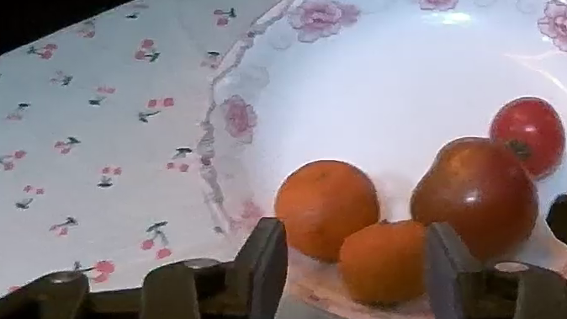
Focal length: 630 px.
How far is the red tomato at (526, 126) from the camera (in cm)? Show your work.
Real size ~ 3.0 cm
Edge pixels: (504, 105), (561, 160)
Size in the image = sqrt((561 - 504)**2 + (160 - 105)**2) = 79 px
Depth = focal length * real size / size in the image = 630 * 3.0 / 79 = 23.9 cm
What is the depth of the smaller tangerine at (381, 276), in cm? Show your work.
Real size ~ 2.6 cm
Edge pixels: (381, 223), (381, 307)
Size in the image = 307 - 223 = 84 px
Depth = focal length * real size / size in the image = 630 * 2.6 / 84 = 19.5 cm
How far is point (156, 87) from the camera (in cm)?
29.5
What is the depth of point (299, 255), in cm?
20.4
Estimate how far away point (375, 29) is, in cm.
29.1
